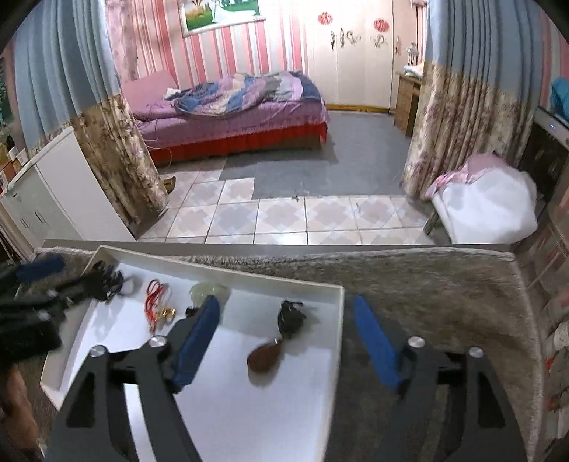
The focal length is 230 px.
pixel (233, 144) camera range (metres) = 1.985
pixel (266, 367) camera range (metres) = 0.184
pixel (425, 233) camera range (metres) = 1.289
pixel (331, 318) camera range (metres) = 0.219
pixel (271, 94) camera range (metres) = 1.879
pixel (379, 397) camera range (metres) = 0.157
